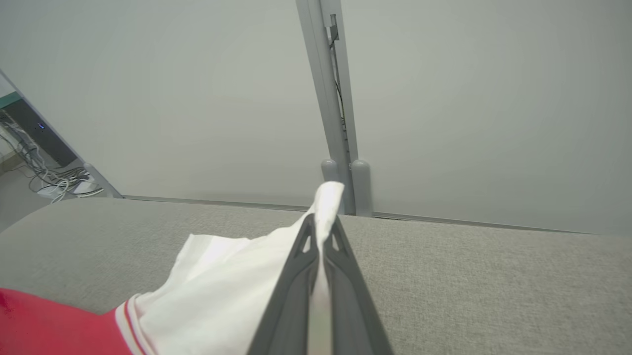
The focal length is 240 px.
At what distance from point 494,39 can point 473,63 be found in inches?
1.39

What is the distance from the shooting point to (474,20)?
1.011ft

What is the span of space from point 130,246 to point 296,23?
0.402 m

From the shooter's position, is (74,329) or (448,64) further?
(448,64)

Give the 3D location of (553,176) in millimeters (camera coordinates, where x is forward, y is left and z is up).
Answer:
(410, -422, 33)

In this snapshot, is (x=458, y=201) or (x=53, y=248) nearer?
(x=53, y=248)

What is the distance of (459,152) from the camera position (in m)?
0.445

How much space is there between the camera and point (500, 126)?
1.266ft

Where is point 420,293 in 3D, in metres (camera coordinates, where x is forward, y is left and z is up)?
(0.182, -0.082, -0.074)

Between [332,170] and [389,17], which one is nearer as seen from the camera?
[389,17]

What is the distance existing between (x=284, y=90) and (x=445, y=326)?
0.449m

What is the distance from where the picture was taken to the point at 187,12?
407 mm

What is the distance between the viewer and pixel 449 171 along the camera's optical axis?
1.575 ft

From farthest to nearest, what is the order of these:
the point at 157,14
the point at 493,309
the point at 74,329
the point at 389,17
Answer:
the point at 157,14, the point at 389,17, the point at 74,329, the point at 493,309

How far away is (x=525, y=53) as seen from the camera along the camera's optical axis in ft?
1.018

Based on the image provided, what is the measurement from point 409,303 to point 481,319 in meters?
0.047

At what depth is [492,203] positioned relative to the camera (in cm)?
49.0

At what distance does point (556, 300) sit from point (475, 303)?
0.054 metres

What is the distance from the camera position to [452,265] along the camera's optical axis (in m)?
0.198

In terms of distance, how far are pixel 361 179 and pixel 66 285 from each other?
20.12 inches

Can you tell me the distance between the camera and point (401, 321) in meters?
0.168

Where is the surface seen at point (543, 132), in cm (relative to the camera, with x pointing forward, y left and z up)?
(36.8, -36.4, 10.0)

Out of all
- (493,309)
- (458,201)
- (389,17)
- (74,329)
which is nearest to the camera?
(493,309)
